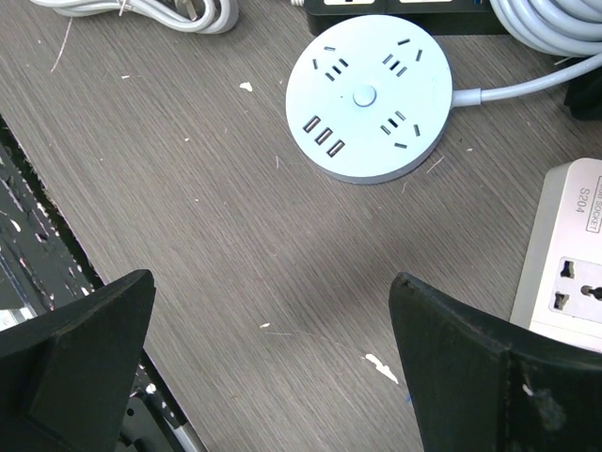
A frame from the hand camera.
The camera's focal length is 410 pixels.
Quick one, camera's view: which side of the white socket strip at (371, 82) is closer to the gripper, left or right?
Left
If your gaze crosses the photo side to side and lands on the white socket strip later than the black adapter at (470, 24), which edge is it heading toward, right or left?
Left
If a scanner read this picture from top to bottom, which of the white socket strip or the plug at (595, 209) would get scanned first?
The white socket strip
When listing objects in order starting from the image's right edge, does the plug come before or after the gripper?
Before
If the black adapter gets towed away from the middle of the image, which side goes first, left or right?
Right
